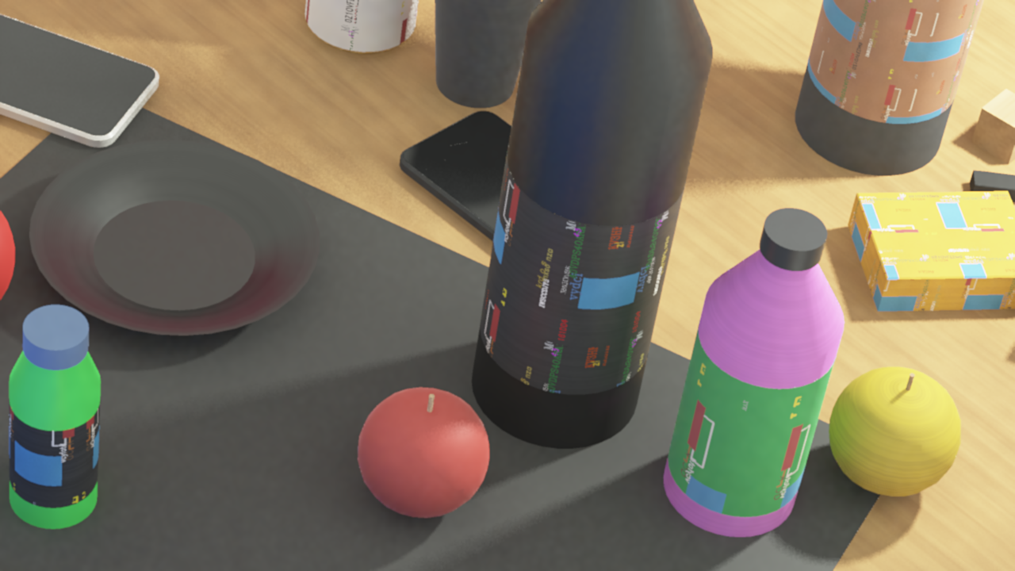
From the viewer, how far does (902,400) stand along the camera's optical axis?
140.2cm

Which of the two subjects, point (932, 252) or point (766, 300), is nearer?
point (766, 300)

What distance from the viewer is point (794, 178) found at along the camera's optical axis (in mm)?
1614

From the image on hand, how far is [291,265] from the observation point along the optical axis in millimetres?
1488

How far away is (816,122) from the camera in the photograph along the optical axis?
63.93 inches

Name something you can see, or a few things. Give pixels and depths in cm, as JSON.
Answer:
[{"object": "plate", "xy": [174, 237], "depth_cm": 150.8}]

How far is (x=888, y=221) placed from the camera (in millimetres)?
1557

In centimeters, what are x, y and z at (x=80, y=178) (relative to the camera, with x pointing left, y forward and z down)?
(23.1, 151.5, -5.8)

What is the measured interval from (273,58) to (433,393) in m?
0.341

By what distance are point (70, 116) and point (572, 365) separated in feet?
1.155

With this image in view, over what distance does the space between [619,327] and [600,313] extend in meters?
0.017

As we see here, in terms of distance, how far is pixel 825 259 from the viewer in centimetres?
156.6

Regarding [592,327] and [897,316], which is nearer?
[592,327]

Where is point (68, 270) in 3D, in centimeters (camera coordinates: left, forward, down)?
(23.0, 146.7, -0.8)

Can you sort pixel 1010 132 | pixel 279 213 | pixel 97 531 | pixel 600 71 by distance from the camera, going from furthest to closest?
pixel 1010 132 > pixel 279 213 > pixel 97 531 > pixel 600 71

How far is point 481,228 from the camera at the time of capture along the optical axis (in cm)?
154.2

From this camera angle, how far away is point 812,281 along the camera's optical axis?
4.318ft

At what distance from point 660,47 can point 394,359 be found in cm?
27.5
